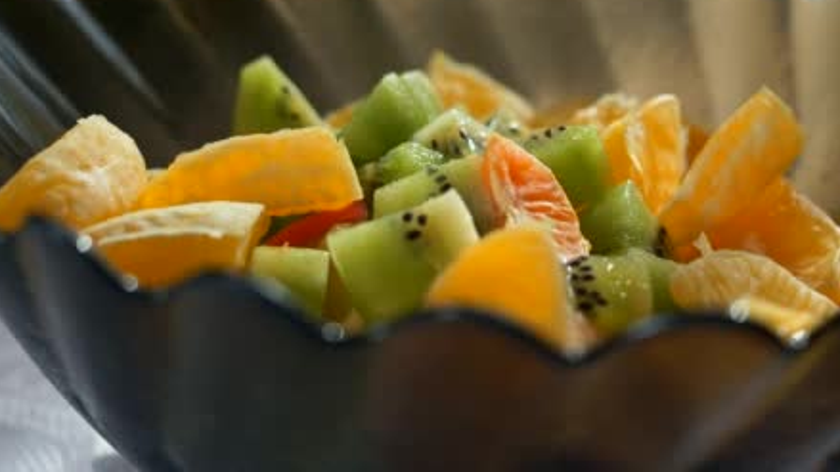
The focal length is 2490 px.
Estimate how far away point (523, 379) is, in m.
0.411
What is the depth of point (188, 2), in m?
0.626
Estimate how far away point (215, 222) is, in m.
0.479
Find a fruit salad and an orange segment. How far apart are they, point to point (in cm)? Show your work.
Fruit salad: pixel (473, 207), depth ≈ 51.0 cm
Orange segment: pixel (263, 172), depth ≈ 51.5 cm
Gap across the image ≈ 4.4 cm
Depth gap = 51.5 - 51.0 = 0.5 cm
Total distance = √(gap across the image² + depth gap²) = √(4.4² + 0.5²) = 4.4 cm
